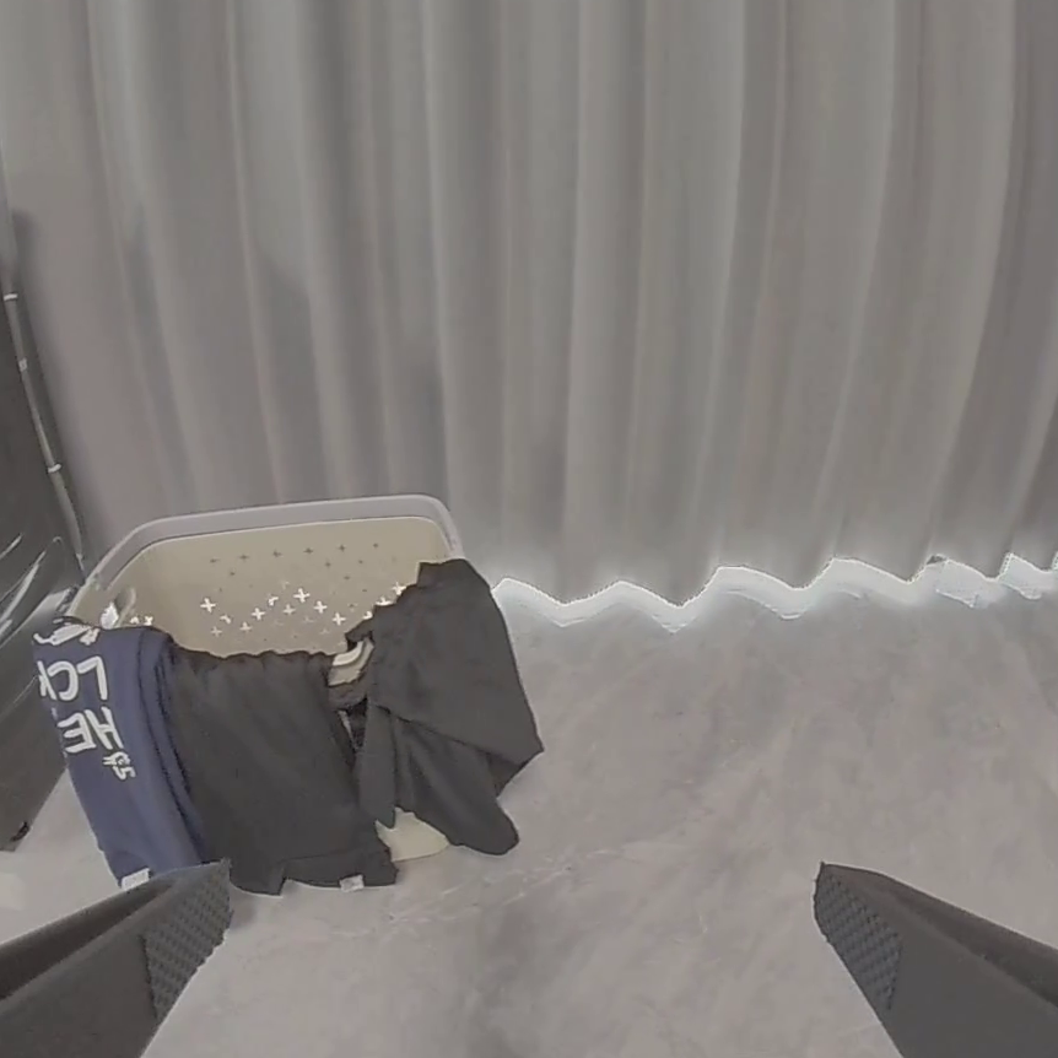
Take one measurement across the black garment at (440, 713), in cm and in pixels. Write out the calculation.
Real size: about 14.1 cm
Opposite edges: (362, 731), (525, 694)
Apparent size = sqrt((525 - 362)^2 + (731 - 694)^2) = 167 px
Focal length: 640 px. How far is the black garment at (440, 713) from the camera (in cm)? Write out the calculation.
Depth = focal length * real size / apparent size = 640 * 14.1 / 167 = 54.0 cm
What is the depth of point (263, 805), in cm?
53.2
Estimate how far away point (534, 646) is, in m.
1.067
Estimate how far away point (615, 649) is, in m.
1.050
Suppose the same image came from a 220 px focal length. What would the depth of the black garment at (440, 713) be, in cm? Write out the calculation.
Depth = focal length * real size / apparent size = 220 * 14.1 / 167 = 18.6 cm
